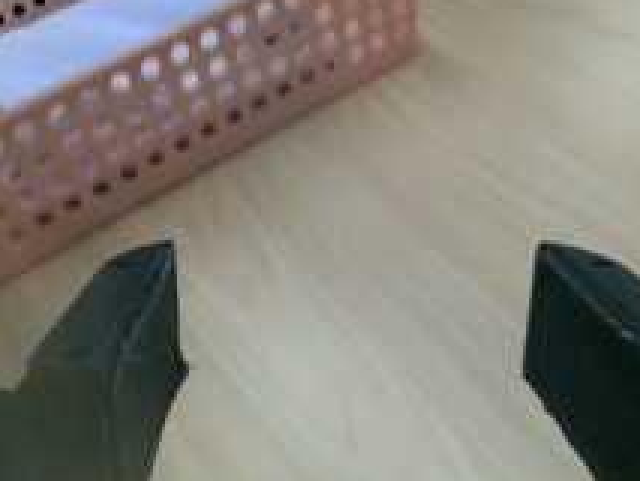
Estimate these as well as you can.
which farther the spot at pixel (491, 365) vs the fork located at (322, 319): fork not visible
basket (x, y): (157, 115)
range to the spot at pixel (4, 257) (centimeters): 30
